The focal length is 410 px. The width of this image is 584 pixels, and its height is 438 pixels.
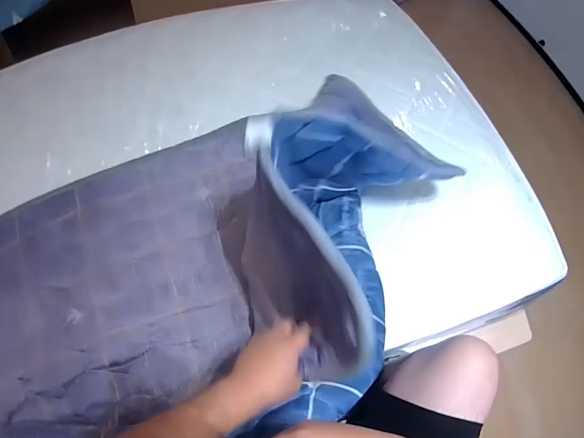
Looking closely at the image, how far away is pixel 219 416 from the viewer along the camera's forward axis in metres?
0.39

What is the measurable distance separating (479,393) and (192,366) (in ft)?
1.59

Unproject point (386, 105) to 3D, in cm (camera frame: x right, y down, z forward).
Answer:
(25.8, -31.0, 104.9)

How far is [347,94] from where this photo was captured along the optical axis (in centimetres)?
84.7

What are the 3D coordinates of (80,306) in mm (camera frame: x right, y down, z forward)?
(-397, 157, 678)

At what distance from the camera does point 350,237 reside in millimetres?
763

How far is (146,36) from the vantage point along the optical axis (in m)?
1.06

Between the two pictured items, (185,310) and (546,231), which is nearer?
(185,310)

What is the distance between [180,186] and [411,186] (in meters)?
0.51

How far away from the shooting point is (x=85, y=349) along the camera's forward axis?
65.0cm

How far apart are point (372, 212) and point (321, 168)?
23.2cm

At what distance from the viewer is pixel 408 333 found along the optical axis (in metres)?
0.91

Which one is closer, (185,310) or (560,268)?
(185,310)

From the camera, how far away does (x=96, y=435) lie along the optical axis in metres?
0.48

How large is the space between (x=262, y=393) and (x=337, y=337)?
4.23 inches

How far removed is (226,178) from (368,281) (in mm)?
363

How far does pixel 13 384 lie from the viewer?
595 mm

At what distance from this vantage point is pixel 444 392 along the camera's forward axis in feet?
1.56

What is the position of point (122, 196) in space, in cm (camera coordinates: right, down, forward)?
(-34.9, -5.5, 79.5)

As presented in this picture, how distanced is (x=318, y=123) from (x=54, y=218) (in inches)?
22.95
